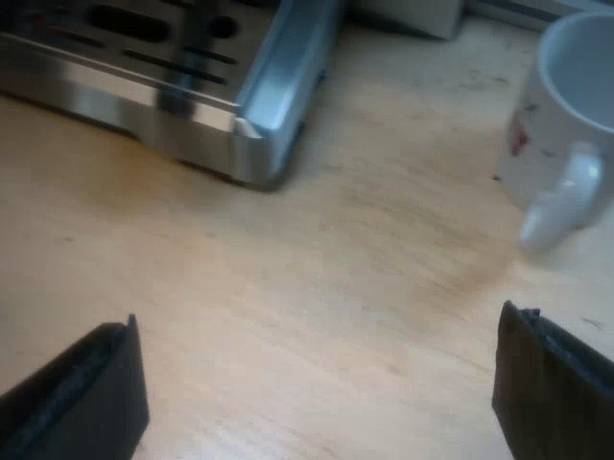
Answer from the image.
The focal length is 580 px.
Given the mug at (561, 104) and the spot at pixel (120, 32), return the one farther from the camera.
The spot at pixel (120, 32)
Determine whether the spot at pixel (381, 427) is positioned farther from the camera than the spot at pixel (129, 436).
Yes
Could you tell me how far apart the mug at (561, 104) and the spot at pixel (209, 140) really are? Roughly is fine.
0.18 m
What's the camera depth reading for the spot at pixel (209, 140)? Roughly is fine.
0.33 m
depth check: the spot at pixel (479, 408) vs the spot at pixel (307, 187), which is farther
The spot at pixel (307, 187)
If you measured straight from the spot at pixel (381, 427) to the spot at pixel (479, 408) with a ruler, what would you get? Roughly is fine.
0.05 m
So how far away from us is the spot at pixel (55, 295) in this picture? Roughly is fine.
0.33 m
